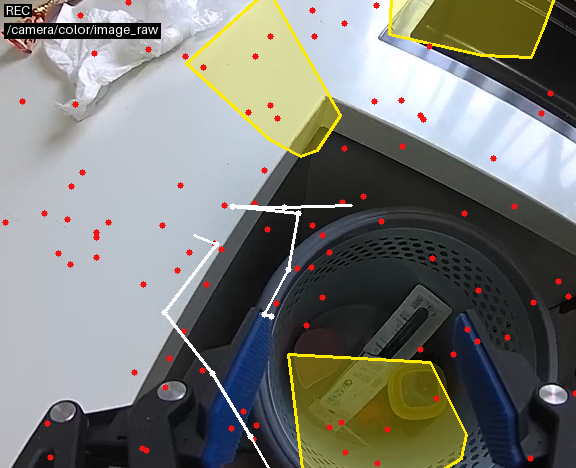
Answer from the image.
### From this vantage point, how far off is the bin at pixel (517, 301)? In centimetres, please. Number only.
31.6

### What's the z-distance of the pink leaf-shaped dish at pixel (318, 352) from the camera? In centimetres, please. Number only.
49.5

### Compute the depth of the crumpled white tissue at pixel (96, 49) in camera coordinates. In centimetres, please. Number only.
28.4

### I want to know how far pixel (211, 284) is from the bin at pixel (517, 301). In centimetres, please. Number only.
27.2

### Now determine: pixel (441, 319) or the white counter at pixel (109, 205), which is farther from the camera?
pixel (441, 319)

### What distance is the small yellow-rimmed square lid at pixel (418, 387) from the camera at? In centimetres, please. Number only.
44.1

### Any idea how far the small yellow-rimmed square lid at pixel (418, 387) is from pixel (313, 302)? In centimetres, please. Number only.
17.3

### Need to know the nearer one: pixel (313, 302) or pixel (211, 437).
pixel (211, 437)

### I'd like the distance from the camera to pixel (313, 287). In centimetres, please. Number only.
39.0

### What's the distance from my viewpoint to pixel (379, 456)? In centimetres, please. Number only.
38.4

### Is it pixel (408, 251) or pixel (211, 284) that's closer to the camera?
pixel (211, 284)

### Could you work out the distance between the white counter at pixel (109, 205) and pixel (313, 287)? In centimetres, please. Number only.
21.8

